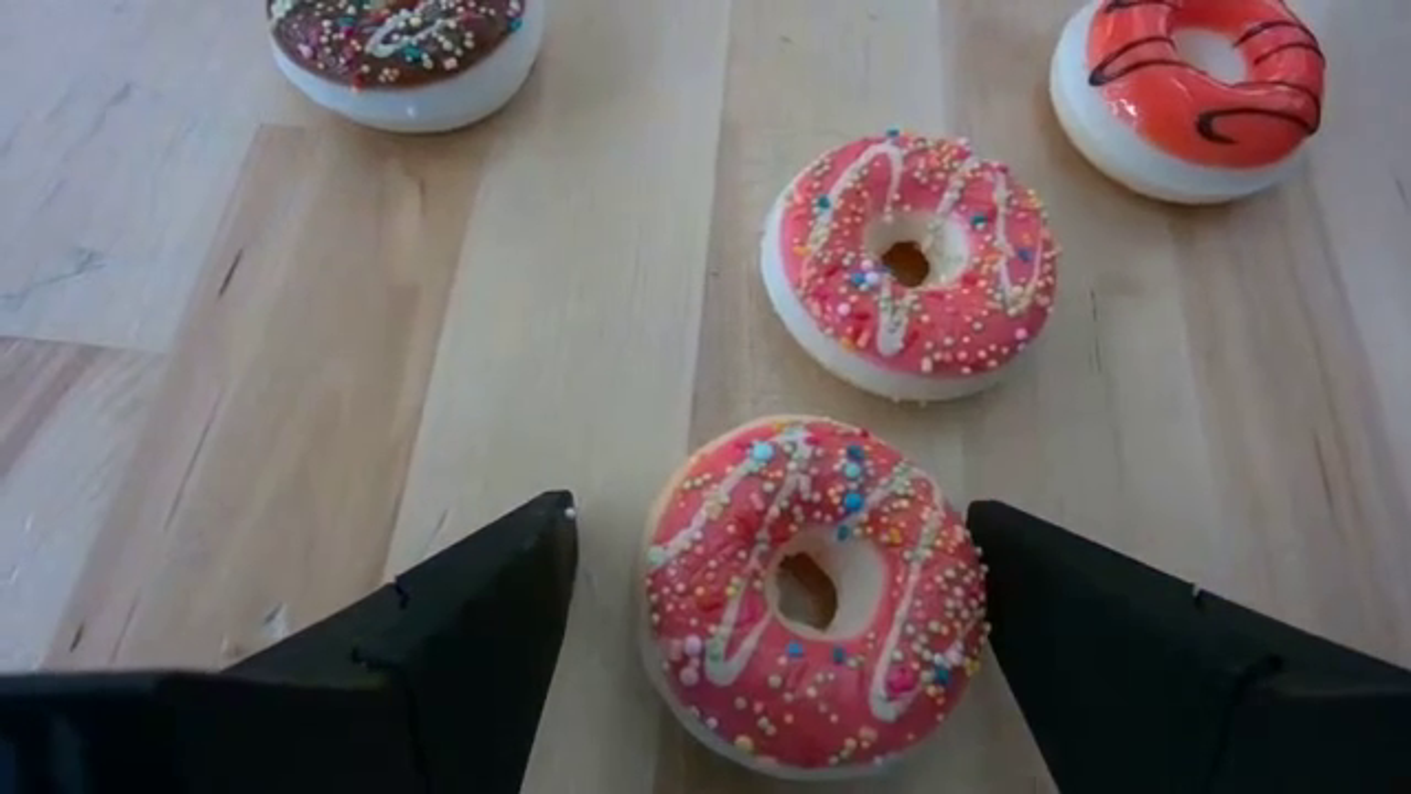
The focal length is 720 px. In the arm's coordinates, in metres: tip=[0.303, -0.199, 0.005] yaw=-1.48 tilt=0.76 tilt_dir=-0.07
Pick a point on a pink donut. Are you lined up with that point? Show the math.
Pink donut: at (814, 589)
Going straight down, the gripper lands at: (777, 529)
Error right in the picture ≈ 0.005 m
Error up in the picture ≈ -0.010 m
Picture right, in the arm's axes = (cos(yaw), sin(yaw)) = (cos(-1.48), sin(-1.48)) = (0.091, -0.996)
Picture up, in the arm's axes = (-sin(yaw), cos(yaw)) = (0.996, 0.091)
Move = error right · picture right + error up · picture up = 0.005 · (0.091, -0.996) + (-0.010) · (0.996, 0.091) = (-0.010, -0.006) m
New position = tip + move = (0.303, -0.199) + (-0.010, -0.006) = (0.293, -0.205) m
Length of the move = √((-0.010)² + (-0.006)²) = 0.012 m
Lined up (within 0.02 m)? 0.012 < 0.02, so yes
